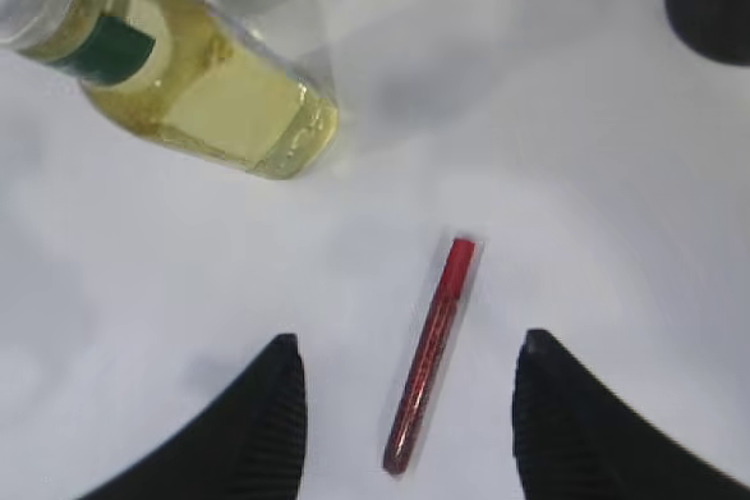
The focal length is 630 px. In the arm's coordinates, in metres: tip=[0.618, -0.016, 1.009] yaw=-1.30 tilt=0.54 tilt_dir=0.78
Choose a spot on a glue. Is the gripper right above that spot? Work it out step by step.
Glue: at (431, 358)
Spot straight below the gripper: (513, 279)
Gap right in the picture ≈ -0.043 m
Gap up in the picture ≈ -0.041 m
Picture right, in the arm's axes = (cos(yaw), sin(yaw)) = (cos(-1.30), sin(-1.30)) = (0.267, -0.964)
Picture up, in the arm's axes = (-sin(yaw), cos(yaw)) = (0.964, 0.267)
Move = gap right * picture right + gap up * picture up = -0.043 * (0.267, -0.964) + (-0.041) * (0.964, 0.267) = (-0.051, 0.031) m
Goal = tip + move = (0.618, -0.016) + (-0.051, 0.031) = (0.567, 0.015) m
Length of the move = sqrt((-0.051)^2 + 0.031^2) = 0.060 m
Lined up (within 0.02 m)? 0.060 >= 0.02, so no
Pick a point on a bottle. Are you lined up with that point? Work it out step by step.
Bottle: at (180, 77)
Spot straight below the gripper: (513, 279)
Gap right in the picture ≈ -0.117 m
Gap up in the picture ≈ 0.086 m
Picture right, in the arm's axes = (cos(yaw), sin(yaw)) = (cos(-1.30), sin(-1.30)) = (0.267, -0.964)
Picture up, in the arm's axes = (-sin(yaw), cos(yaw)) = (0.964, 0.267)
Move = gap right * picture right + gap up * picture up = -0.117 * (0.267, -0.964) + 0.086 * (0.964, 0.267) = (0.052, 0.136) m
Goal = tip + move = (0.618, -0.016) + (0.052, 0.136) = (0.670, 0.120) m
Length of the move = sqrt(0.052^2 + 0.136^2) = 0.146 m
Lined up (within 0.02 m)? 0.146 >= 0.02, so no
